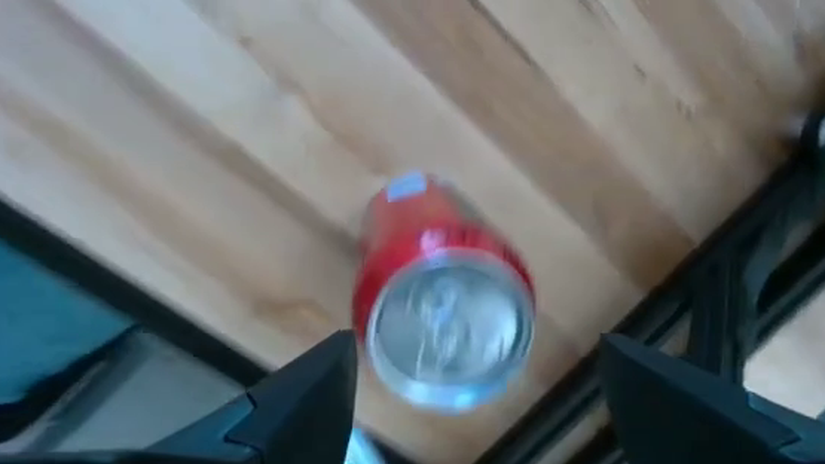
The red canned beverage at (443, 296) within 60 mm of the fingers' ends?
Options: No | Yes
Yes
